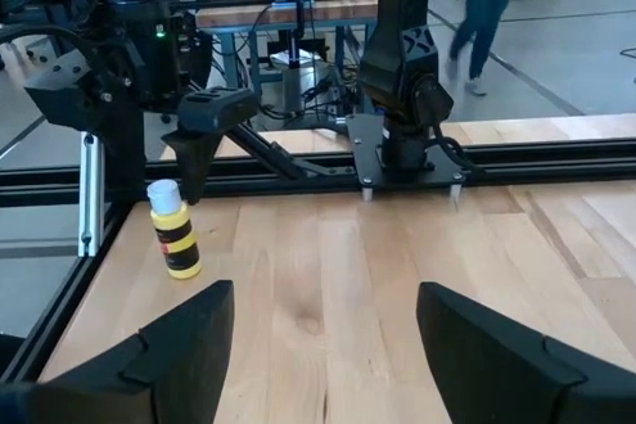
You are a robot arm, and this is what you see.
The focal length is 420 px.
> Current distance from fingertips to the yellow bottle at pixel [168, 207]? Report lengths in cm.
Around 29.2 centimeters to the yellow bottle at pixel [168, 207].
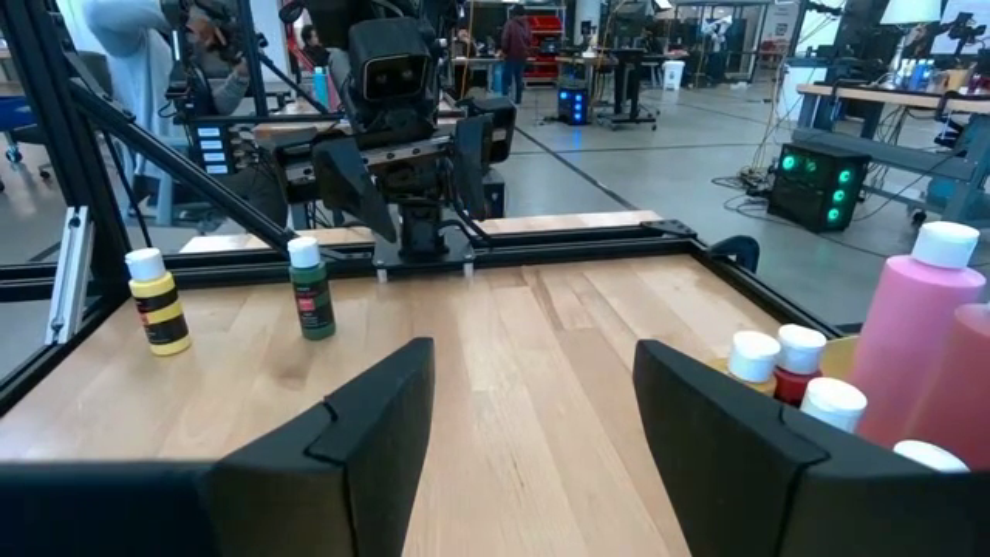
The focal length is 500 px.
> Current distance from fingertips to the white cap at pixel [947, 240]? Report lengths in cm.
Around 33.4 centimeters to the white cap at pixel [947, 240].
